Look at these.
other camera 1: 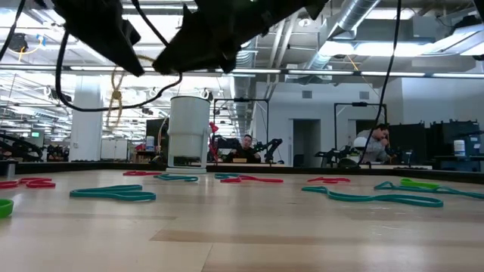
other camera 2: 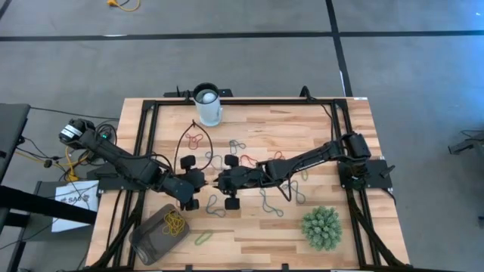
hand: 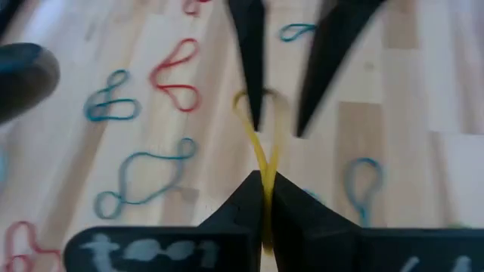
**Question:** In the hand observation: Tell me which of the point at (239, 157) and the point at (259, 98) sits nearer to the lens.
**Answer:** the point at (259, 98)

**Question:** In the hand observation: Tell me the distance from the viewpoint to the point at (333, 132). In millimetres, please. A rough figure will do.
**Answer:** 256 millimetres

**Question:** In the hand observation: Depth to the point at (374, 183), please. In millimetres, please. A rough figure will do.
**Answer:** 233 millimetres

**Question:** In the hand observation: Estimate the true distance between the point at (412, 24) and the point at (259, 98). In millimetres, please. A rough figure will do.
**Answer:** 297 millimetres

